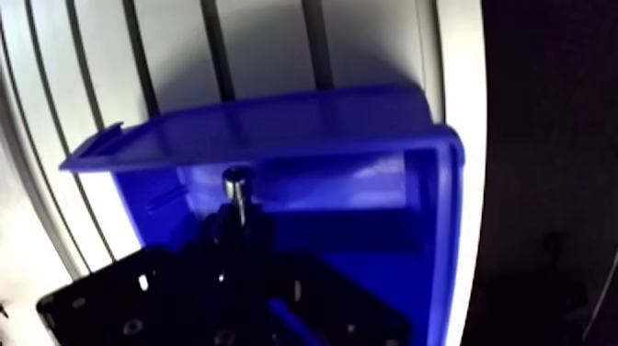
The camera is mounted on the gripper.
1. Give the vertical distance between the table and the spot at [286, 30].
0 centimeters
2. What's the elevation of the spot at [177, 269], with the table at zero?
9 centimeters
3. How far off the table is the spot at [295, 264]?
7 centimeters
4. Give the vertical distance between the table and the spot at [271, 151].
8 centimeters
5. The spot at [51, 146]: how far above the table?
0 centimeters
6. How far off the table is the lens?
16 centimeters
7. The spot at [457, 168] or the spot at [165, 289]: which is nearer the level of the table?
the spot at [457, 168]
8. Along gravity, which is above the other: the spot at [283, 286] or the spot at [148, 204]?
the spot at [283, 286]
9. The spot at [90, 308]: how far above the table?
11 centimeters
